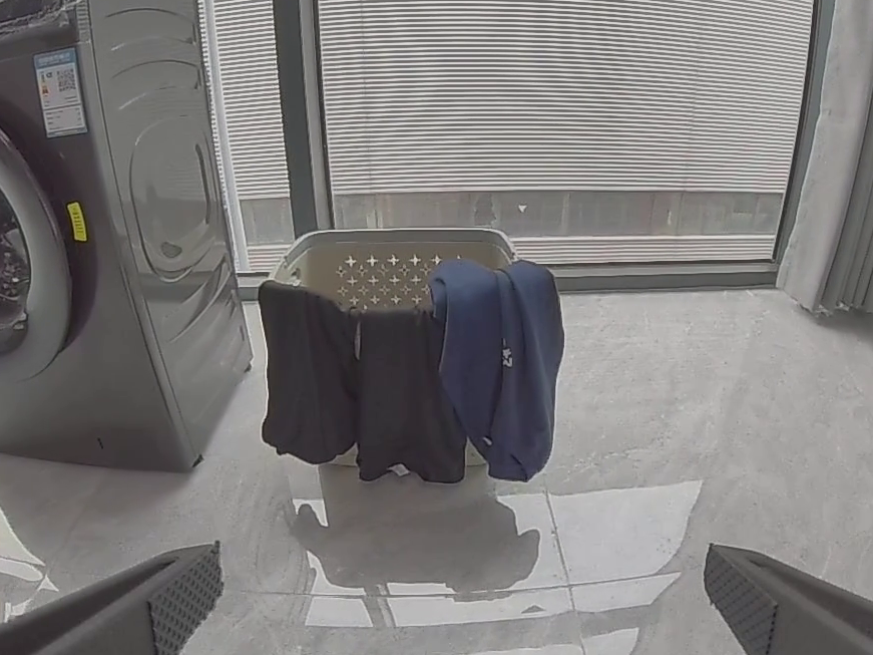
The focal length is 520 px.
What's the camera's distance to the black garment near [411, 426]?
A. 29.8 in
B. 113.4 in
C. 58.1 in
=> A.
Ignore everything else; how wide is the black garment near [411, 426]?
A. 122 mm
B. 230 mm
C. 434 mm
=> A.
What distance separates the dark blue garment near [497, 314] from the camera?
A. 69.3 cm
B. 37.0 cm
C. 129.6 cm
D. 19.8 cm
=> A.
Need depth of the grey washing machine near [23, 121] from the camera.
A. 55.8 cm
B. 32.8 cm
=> A.
